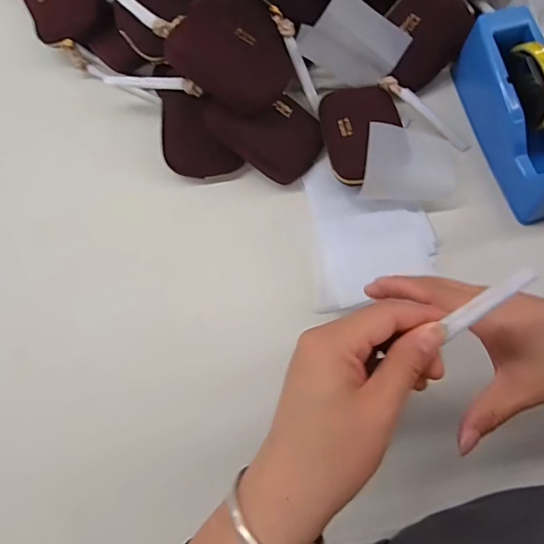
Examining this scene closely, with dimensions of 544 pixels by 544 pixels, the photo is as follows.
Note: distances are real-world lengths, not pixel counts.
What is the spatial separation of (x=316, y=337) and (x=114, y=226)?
31.9 cm

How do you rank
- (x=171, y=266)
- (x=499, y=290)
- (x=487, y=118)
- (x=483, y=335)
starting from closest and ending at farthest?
(x=499, y=290), (x=483, y=335), (x=487, y=118), (x=171, y=266)

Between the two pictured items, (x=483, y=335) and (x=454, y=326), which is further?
(x=483, y=335)

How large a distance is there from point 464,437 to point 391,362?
0.09 m

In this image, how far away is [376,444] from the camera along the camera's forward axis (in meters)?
0.23

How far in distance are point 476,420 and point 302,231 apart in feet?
0.86

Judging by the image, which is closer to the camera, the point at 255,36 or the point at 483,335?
the point at 483,335

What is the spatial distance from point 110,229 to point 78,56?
0.21 metres

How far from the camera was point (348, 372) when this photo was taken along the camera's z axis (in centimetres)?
23.4

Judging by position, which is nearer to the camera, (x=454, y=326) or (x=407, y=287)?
(x=454, y=326)

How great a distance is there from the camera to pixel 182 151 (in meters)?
0.48

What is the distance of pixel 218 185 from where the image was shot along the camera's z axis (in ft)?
1.63

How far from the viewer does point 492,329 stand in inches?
11.11

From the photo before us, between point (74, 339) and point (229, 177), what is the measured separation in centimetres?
21.2

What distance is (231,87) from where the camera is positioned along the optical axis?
44.6cm

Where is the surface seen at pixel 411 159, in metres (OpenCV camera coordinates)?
(0.142, -0.114, 0.446)

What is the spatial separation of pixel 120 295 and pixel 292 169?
21.3cm

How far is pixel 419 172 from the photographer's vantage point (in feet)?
1.46

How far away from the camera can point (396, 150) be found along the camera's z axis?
44.8 centimetres

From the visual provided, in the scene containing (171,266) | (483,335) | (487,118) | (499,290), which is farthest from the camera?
(171,266)

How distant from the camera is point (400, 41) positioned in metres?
0.44

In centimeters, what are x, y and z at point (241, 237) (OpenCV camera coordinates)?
(-3.0, -3.9, 51.0)

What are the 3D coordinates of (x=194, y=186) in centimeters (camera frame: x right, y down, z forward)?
(-7.9, -9.2, 49.8)
